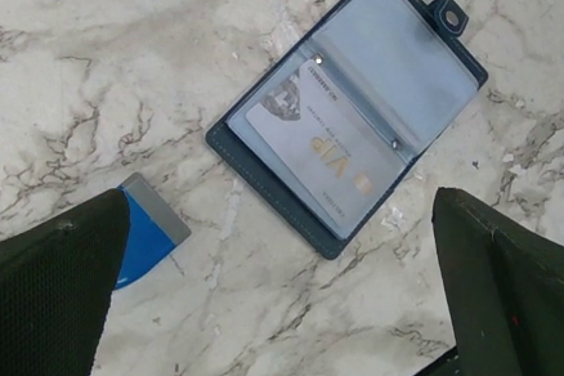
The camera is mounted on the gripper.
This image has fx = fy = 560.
<question>Could you estimate how far the small bright blue block located at (142, 233) is from the camera, in metres? Round it. Answer in a sentence.</question>
<answer>The distance from the camera to the small bright blue block located at (142, 233) comes out to 0.28 meters.</answer>
<question>To grasp the navy wallet located at (350, 106), what opening width is needed, in metres? Round it. Answer in a sentence.</question>
<answer>The breadth of the navy wallet located at (350, 106) is about 0.10 meters.</answer>
<question>The navy wallet located at (350, 106), length end to end, in metres? Round it. Answer in a sentence.</question>
<answer>Lengthwise, the navy wallet located at (350, 106) comes in at around 0.16 meters.</answer>
<question>Tell me the distance between the camera and the navy wallet located at (350, 106). [metres] Round it. Answer in a sentence.</question>
<answer>The navy wallet located at (350, 106) lies at roughly 0.33 meters from the camera.</answer>
